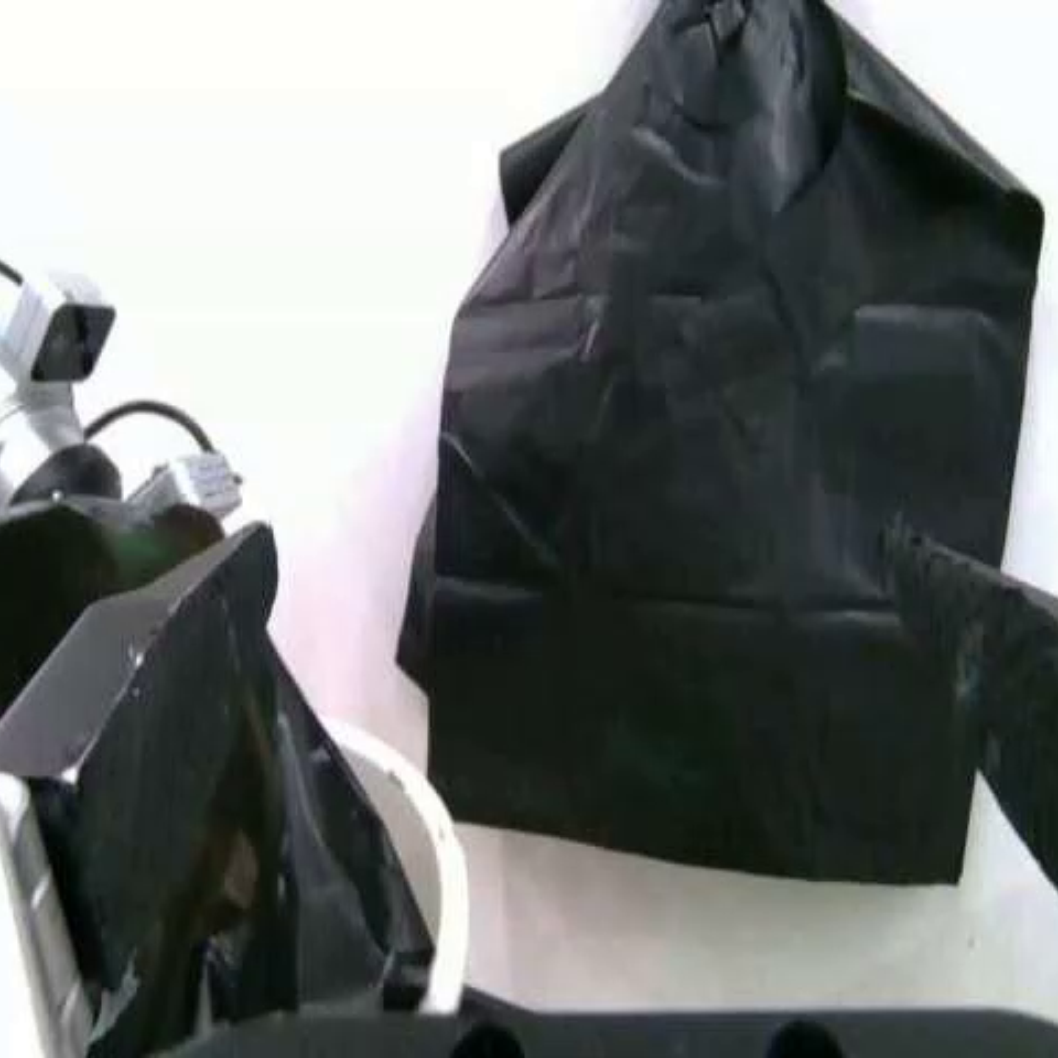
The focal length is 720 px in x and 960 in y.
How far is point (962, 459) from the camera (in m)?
0.353
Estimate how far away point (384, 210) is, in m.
0.471
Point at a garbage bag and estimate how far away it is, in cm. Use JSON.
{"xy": [743, 329], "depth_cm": 36.7}
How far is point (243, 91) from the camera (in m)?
0.504
